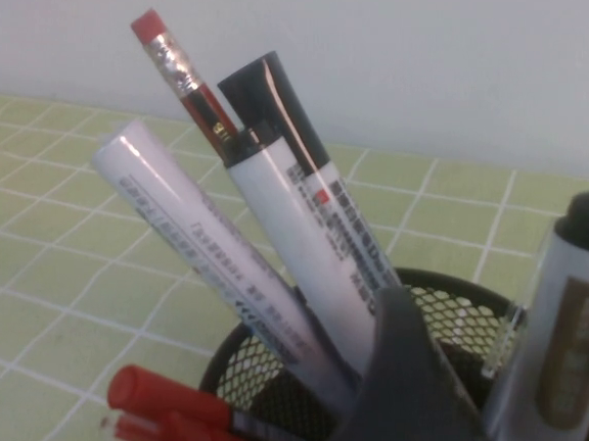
black-capped white marker position in the image: (307, 226)
depth to the point at (19, 404) (centimetres): 28.2
camera range to the point at (449, 173) (centimetres): 40.9
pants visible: No
